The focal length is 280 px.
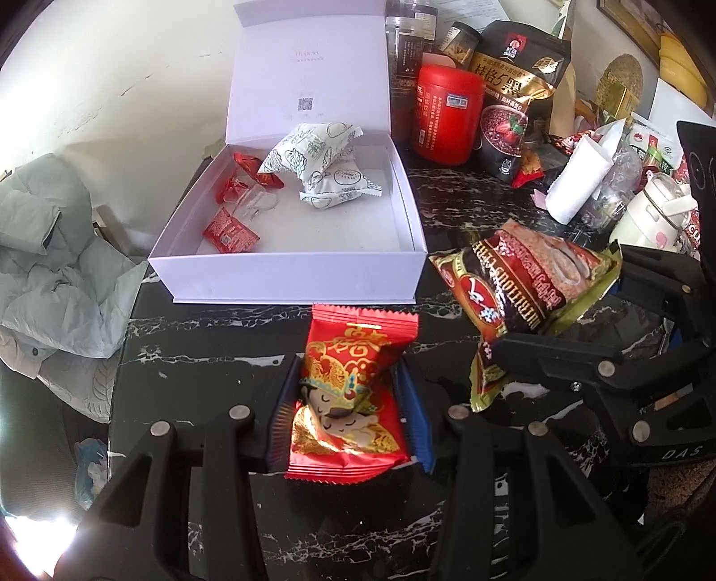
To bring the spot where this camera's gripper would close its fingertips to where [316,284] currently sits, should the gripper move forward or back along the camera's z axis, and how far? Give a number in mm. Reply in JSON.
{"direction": "forward", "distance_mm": 78}

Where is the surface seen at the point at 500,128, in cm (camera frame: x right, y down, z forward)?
(23.1, -24.2, 32.5)

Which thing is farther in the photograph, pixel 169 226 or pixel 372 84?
pixel 372 84

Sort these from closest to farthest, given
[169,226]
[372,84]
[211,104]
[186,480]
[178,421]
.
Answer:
1. [186,480]
2. [178,421]
3. [169,226]
4. [372,84]
5. [211,104]

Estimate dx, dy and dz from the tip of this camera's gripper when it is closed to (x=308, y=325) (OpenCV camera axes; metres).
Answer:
(-0.033, -0.003, 0.087)

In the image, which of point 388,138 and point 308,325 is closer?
point 308,325

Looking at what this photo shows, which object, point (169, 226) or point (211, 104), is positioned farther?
point (211, 104)

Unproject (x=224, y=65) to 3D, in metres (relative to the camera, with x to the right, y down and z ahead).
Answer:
(-0.248, -0.439, 0.371)

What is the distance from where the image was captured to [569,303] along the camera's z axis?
8.8cm

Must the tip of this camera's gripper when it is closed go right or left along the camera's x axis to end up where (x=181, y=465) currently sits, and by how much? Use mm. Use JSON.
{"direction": "left", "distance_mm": 49}

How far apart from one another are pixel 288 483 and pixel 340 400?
0.10 metres

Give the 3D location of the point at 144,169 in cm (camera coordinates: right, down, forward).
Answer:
(-51.4, -29.5, 50.1)

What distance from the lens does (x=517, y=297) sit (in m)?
0.09

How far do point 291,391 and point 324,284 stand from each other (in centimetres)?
12.0

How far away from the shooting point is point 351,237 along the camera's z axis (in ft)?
0.90

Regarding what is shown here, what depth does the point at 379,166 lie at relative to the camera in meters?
0.35

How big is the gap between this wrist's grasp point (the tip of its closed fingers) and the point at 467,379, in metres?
0.11

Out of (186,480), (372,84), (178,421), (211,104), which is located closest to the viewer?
(186,480)

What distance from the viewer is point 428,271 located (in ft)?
0.82

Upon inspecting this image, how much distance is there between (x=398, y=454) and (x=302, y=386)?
1.81 inches

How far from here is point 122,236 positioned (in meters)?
0.63

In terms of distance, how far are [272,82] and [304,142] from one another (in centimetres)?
16.5

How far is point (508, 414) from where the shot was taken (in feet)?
0.55

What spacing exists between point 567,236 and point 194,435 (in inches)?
17.42

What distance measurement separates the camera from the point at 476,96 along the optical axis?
28.9cm

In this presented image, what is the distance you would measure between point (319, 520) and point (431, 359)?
0.473ft

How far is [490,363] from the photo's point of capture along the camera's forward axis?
105mm
